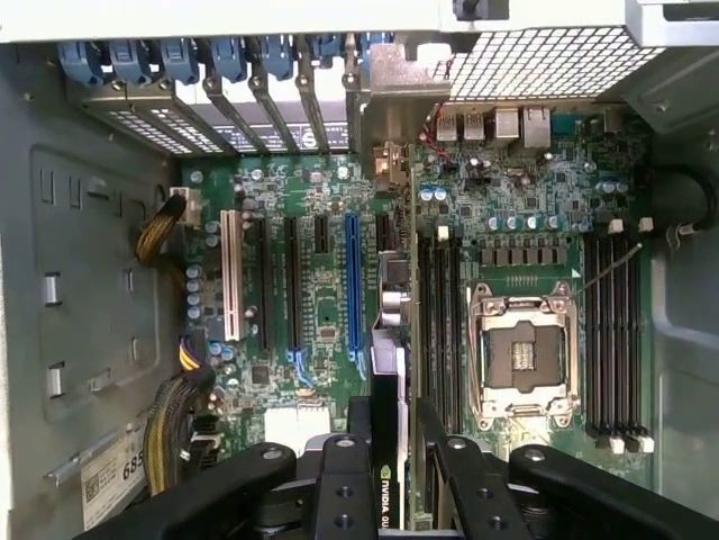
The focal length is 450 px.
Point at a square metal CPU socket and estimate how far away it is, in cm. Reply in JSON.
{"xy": [522, 354], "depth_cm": 30.4}
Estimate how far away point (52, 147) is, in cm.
18.4
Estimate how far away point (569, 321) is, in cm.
30.3
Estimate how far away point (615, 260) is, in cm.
30.2
